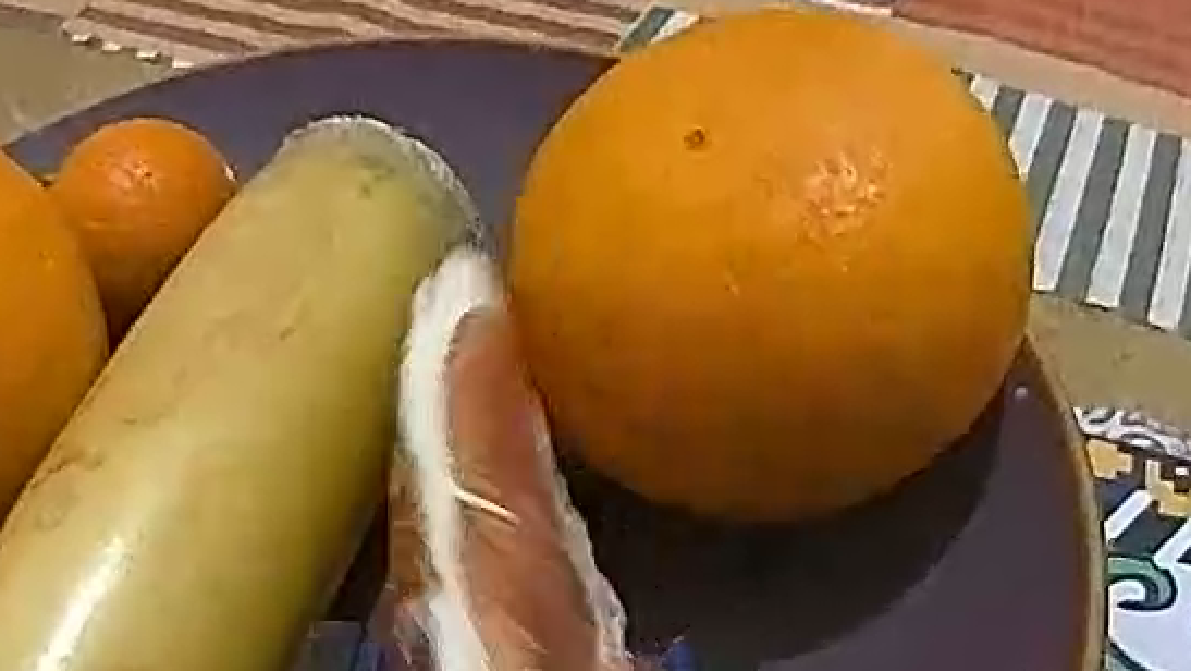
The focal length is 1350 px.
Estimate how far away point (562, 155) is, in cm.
15.7
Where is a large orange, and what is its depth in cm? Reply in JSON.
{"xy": [771, 264], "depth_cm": 13.8}
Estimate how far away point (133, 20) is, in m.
0.671
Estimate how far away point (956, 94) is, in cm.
14.6
